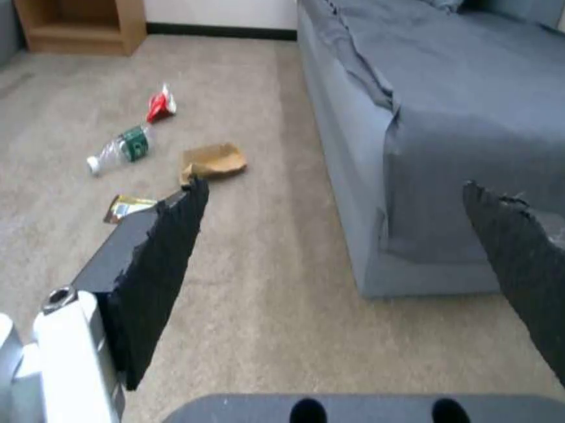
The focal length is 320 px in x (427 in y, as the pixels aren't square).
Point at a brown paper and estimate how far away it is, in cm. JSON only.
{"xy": [221, 159], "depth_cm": 86.2}
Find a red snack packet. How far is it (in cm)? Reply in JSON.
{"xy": [163, 107], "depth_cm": 105.6}
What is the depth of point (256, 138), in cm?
105.4
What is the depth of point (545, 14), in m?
1.03
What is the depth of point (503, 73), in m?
0.65
